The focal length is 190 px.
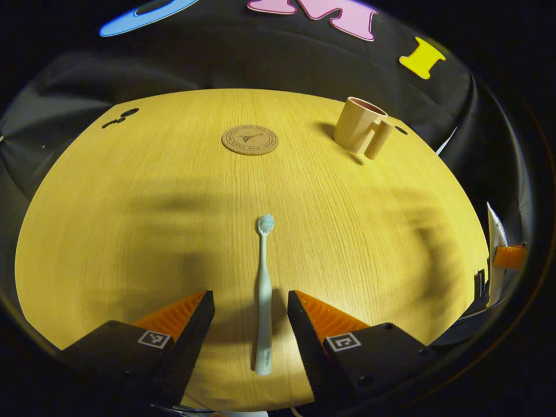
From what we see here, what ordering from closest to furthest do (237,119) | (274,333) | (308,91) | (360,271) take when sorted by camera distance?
1. (274,333)
2. (360,271)
3. (237,119)
4. (308,91)

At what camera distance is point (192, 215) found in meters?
0.17

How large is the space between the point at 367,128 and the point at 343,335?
307mm

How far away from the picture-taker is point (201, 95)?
37.9 centimetres

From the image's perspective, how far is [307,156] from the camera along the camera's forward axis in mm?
270

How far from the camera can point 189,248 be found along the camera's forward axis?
0.15 m

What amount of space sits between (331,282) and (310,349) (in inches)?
3.60

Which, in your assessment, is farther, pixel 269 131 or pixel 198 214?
pixel 269 131

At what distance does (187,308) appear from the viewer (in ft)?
0.31

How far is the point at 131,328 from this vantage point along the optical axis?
5.2cm

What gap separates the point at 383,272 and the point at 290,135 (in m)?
0.27

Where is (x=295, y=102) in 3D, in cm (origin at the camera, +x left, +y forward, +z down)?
(-5.5, 41.9, -32.0)

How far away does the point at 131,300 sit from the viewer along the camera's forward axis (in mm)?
106

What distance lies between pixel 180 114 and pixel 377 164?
15.67 inches

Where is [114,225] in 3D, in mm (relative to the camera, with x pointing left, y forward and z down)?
(176, 143, 20)

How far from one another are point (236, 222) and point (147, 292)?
116 millimetres

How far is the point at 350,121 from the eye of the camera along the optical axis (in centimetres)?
26.4

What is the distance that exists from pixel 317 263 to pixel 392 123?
2.154 feet

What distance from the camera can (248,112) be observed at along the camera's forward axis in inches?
13.22

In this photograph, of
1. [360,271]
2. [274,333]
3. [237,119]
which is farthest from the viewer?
[237,119]

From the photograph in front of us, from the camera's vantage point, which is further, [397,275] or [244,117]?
[244,117]

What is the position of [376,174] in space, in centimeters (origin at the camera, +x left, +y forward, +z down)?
(-16.6, 27.6, -6.5)

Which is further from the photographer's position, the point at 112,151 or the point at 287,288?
the point at 112,151
